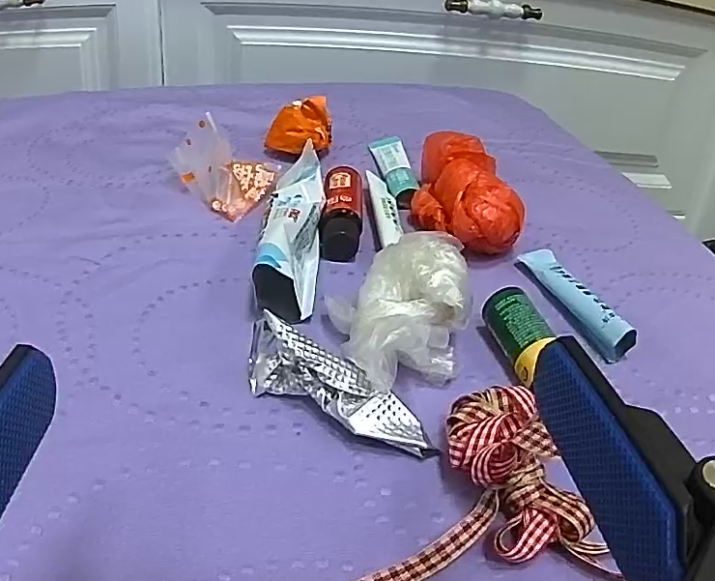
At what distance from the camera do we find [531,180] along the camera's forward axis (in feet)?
1.348

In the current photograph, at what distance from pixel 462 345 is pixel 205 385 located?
11.6 centimetres

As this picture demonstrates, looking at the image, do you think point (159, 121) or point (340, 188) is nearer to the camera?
point (340, 188)

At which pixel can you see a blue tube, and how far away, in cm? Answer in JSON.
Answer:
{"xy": [575, 301], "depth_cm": 28.5}

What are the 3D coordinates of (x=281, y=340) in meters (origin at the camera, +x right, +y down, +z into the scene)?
(-0.029, 0.020, 0.227)

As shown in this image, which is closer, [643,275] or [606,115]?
[643,275]

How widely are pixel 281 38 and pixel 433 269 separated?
0.493 meters

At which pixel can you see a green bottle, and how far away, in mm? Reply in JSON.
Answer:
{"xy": [512, 325], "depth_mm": 258}

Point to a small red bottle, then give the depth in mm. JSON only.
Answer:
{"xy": [340, 199], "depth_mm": 330}

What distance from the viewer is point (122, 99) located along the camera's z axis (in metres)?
0.491

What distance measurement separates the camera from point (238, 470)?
8.13 inches

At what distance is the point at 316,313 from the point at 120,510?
5.23 inches

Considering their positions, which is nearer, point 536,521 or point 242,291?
point 536,521

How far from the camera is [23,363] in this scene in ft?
0.327

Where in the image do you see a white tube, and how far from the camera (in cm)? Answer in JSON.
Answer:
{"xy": [386, 204], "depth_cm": 34.3}

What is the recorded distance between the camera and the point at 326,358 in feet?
0.745

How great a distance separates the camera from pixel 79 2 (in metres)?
0.577

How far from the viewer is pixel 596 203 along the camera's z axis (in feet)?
1.280

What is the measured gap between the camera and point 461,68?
67.5 cm

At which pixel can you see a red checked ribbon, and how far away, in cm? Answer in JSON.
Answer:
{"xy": [507, 465], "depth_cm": 19.4}

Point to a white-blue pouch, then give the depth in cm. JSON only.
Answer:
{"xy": [290, 238], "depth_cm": 28.6}

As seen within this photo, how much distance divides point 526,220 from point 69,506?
29.7cm

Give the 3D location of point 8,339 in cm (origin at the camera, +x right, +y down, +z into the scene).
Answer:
(-15.8, 2.8, 23.8)
